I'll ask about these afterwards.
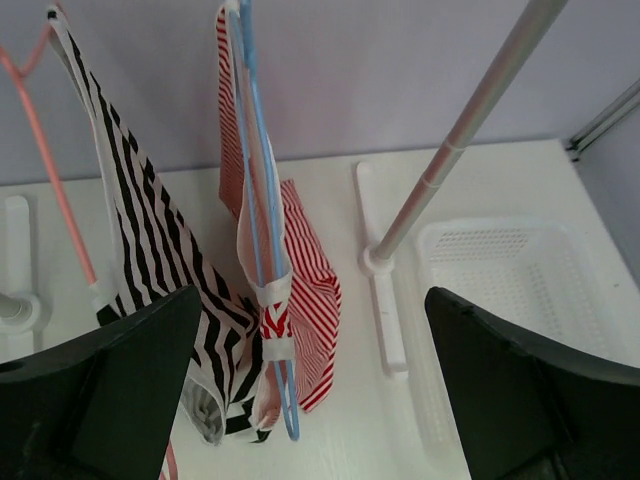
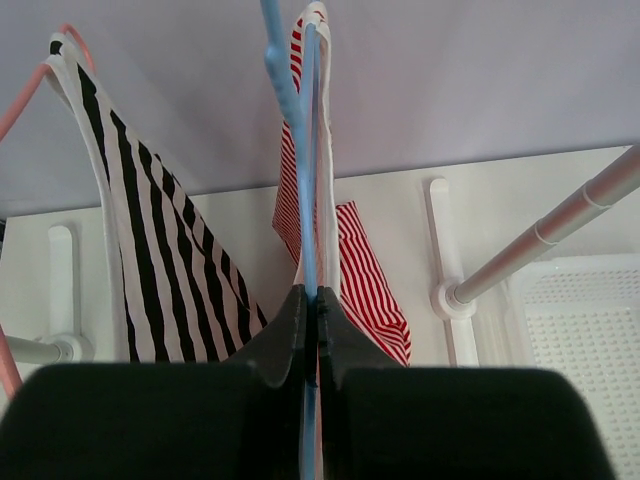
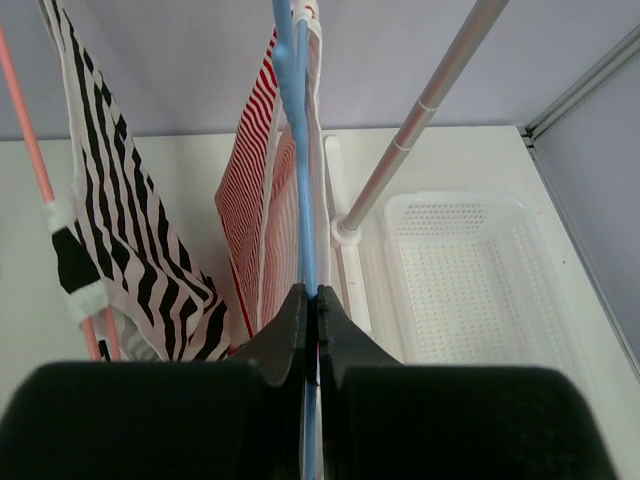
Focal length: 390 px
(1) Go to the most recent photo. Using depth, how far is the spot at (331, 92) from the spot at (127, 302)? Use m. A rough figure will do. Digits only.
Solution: 0.48
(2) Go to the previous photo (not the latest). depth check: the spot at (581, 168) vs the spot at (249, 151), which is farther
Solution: spot at (581, 168)
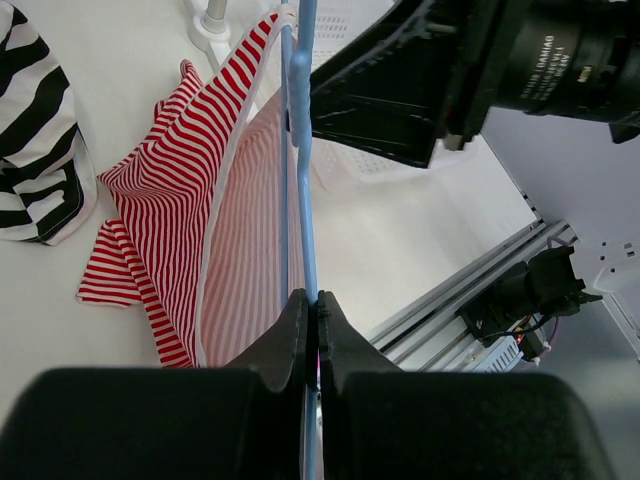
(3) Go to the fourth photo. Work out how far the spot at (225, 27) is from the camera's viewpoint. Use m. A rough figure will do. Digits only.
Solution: 0.56
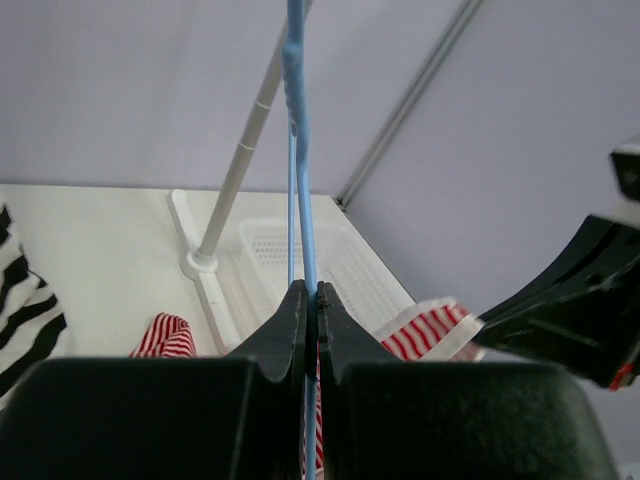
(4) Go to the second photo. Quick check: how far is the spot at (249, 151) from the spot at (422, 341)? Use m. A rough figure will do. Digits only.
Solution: 0.34
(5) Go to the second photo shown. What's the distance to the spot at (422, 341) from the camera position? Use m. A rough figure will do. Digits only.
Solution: 0.52
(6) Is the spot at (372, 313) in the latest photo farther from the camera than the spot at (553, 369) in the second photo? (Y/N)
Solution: Y
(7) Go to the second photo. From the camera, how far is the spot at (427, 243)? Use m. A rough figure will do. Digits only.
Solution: 0.57
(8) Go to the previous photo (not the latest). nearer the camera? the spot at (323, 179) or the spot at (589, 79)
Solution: spot at (589, 79)
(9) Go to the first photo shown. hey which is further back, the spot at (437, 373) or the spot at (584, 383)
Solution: spot at (437, 373)
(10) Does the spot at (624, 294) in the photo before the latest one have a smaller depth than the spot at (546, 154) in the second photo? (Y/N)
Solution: N
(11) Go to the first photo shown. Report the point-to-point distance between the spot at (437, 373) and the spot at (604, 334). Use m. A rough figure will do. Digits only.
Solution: 0.24
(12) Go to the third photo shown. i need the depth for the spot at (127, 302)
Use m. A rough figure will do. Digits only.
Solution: 0.30
